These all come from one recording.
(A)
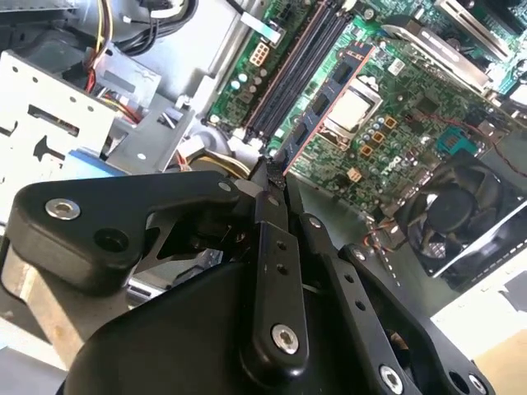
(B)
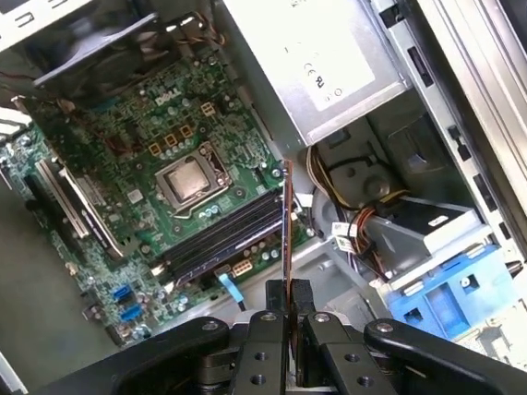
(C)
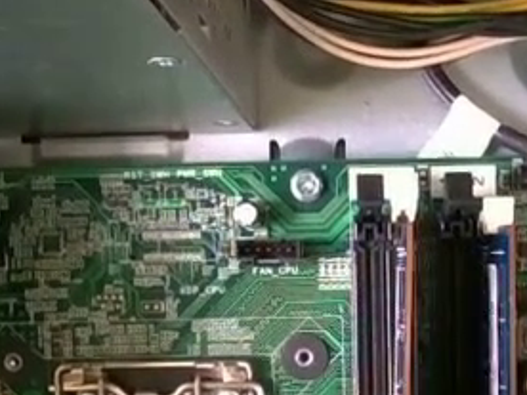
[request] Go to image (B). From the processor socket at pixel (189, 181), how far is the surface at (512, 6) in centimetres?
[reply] I'd say 39.0 cm.
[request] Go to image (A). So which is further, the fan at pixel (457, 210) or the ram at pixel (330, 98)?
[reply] The more distant is the fan.
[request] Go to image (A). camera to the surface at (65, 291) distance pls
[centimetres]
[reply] Close to 6.4 cm.
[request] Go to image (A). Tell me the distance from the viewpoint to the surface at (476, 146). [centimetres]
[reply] The depth is 31.9 cm.
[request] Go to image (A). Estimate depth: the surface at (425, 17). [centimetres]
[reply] 28.9 cm.
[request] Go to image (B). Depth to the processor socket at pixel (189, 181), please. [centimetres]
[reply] Roughly 37.2 cm from the viewpoint.
